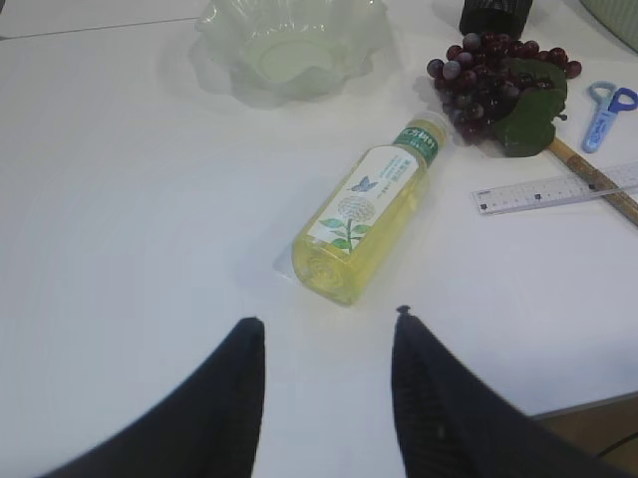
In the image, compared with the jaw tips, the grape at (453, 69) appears higher.
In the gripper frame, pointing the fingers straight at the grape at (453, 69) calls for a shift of 13.0 cm to the right and 3.9 cm up.
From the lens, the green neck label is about 44.5 cm away.
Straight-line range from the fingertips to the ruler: 41.5 cm.
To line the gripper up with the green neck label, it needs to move 8.1 cm to the right.
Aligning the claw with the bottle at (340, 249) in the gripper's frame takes 1.2 cm to the right and 7.3 cm down.
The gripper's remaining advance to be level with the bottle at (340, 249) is 22.3 cm.
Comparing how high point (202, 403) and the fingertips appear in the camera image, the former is lower.
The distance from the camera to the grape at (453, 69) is 49.8 cm.
